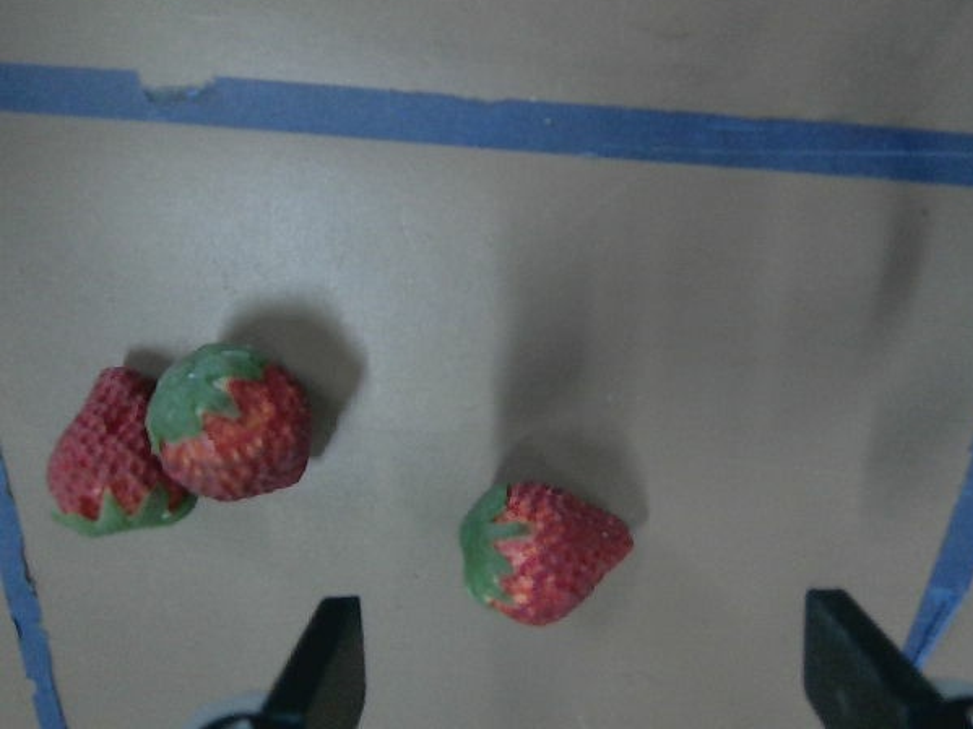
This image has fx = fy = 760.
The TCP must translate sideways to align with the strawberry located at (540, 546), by 8 mm left.
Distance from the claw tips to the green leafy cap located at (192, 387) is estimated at 93 mm.
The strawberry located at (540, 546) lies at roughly 159 mm from the camera.
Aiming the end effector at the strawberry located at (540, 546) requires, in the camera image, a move up.
